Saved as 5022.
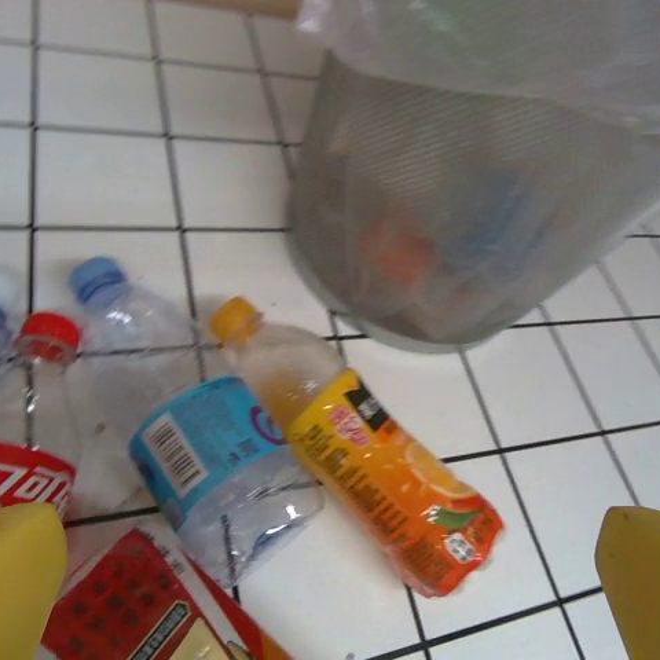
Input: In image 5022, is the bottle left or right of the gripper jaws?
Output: right
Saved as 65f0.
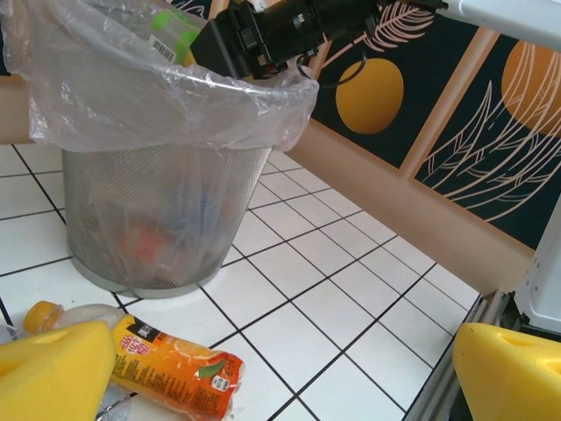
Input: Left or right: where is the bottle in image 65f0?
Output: left
